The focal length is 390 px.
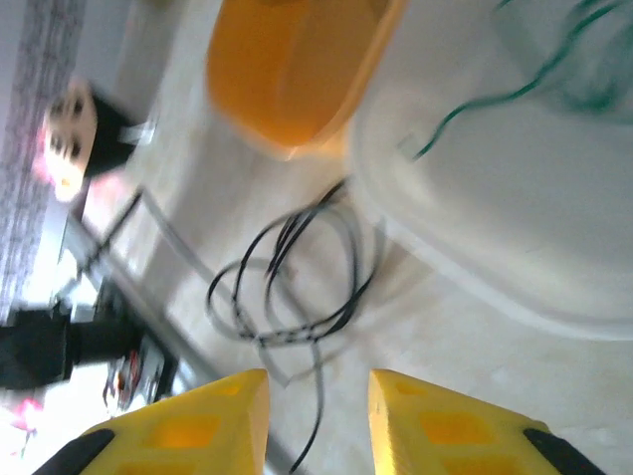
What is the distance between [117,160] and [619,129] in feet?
1.688

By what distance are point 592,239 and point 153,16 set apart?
55.2 cm

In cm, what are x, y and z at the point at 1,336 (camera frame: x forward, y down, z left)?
(36.0, 9.2, 29.3)

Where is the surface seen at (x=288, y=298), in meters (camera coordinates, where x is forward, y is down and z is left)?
(0.310, 0.048, 0.022)

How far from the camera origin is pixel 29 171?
610 millimetres

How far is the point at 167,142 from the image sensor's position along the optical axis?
0.458 metres

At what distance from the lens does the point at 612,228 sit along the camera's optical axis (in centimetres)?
17.5

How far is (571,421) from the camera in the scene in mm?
182

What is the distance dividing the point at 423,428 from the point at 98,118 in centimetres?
51.8

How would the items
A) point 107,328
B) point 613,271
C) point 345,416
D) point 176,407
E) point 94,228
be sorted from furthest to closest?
1. point 94,228
2. point 107,328
3. point 345,416
4. point 613,271
5. point 176,407

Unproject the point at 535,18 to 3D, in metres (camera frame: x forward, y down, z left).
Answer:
(0.202, -0.114, -0.114)

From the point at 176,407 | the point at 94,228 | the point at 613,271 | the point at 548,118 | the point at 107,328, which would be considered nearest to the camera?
the point at 176,407

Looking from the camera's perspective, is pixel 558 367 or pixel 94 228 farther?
pixel 94 228

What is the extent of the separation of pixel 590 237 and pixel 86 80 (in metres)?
0.702

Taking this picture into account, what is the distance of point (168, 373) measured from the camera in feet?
1.374

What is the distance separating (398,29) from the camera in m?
0.185

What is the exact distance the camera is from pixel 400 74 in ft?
0.676

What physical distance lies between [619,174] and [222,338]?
0.317m

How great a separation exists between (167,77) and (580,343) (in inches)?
19.00

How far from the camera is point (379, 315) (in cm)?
25.5

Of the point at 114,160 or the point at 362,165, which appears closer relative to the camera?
the point at 362,165

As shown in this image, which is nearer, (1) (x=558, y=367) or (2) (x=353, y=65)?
(1) (x=558, y=367)

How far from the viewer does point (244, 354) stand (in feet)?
1.119
